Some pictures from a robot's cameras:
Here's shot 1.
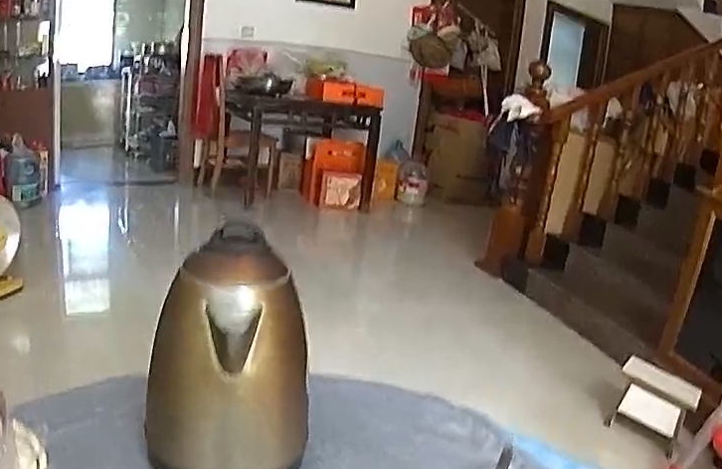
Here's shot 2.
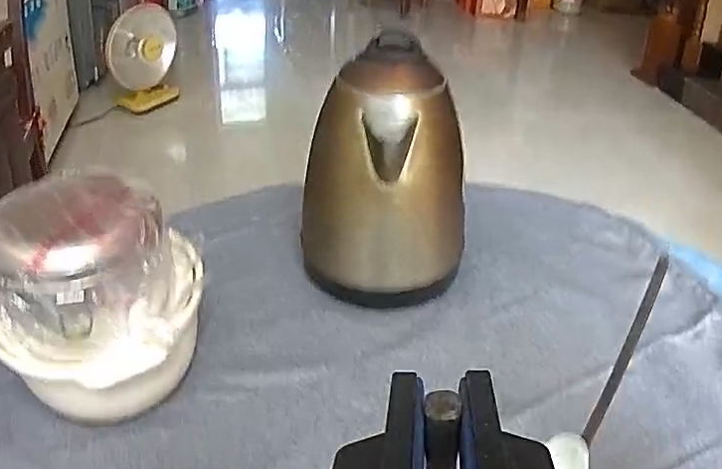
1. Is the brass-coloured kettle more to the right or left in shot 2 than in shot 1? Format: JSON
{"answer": "right"}
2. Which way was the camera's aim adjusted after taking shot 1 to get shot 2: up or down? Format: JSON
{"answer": "down"}
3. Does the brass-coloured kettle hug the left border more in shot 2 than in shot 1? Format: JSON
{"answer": "no"}
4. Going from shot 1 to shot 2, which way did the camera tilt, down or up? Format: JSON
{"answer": "down"}
